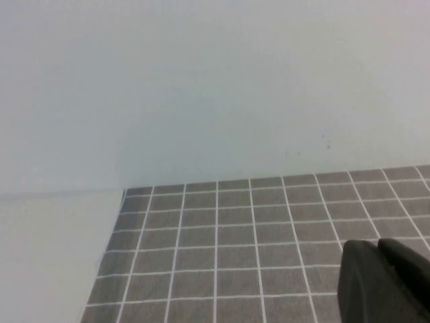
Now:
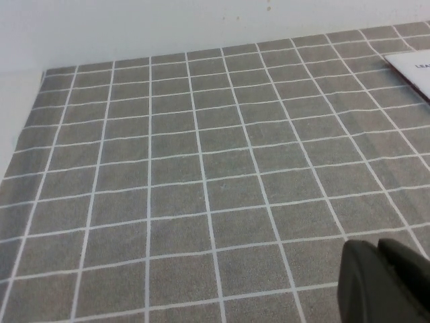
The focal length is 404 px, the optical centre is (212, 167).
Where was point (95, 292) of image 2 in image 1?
out of view
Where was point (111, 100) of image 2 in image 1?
[182, 228]
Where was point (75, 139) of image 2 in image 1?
[150, 270]
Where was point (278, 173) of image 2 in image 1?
out of view
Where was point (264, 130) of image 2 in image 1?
[324, 276]
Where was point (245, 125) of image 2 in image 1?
[305, 269]
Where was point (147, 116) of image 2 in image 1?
[214, 249]
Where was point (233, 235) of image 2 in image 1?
out of view
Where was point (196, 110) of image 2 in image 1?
[259, 246]
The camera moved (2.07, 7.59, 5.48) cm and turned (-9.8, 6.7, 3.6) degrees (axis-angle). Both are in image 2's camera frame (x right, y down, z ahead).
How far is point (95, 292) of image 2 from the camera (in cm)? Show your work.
In image 1: out of view, so can't triangulate
Depth by eye ≈ 29.0 cm
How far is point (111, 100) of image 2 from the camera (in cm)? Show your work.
In image 1: (182, 228)
Lens distortion: small
Corrected for the turn = (182, 228) rotated by (9.8, -6.7, -3.6) degrees = (136, 162)
Disparity in y = 162 - 100 = 62 px
Pixels from centre = 162 - 167 = -5 px
Depth = (focal length × move down - pixels from centre × move ahead) / disparity = (404 × 7.59 - (-5) × 5.48) / 62 = (3066.36 - (-27.4)) / 62 = 3093.76 / 62 = 49.9 cm
